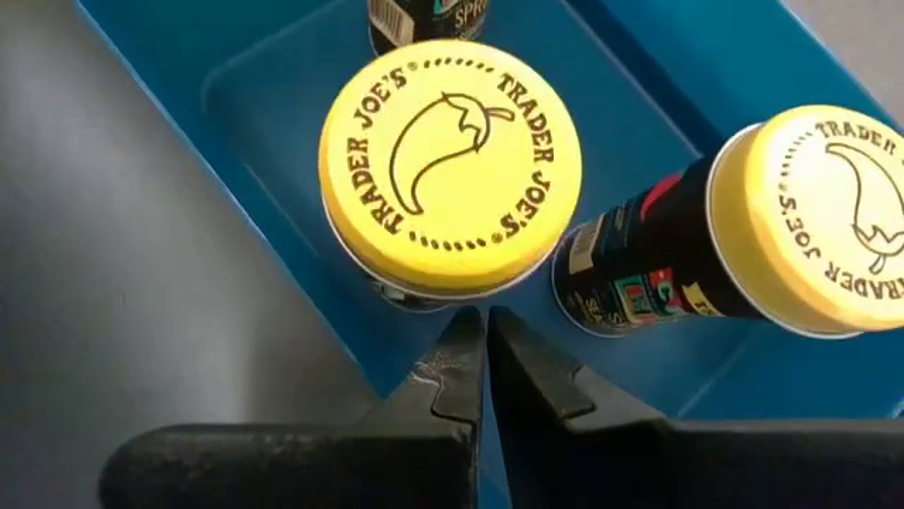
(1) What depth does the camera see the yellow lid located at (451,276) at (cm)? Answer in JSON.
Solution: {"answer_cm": 7.9}
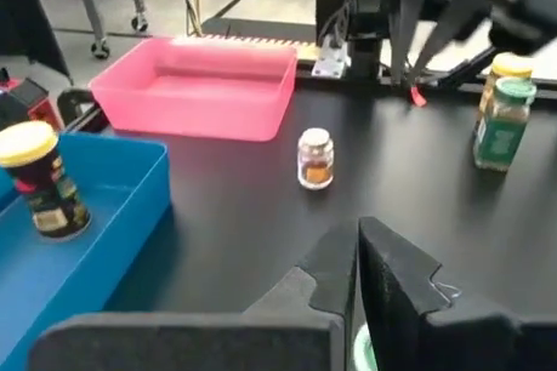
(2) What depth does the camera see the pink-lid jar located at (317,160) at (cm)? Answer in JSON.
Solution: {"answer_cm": 44.1}
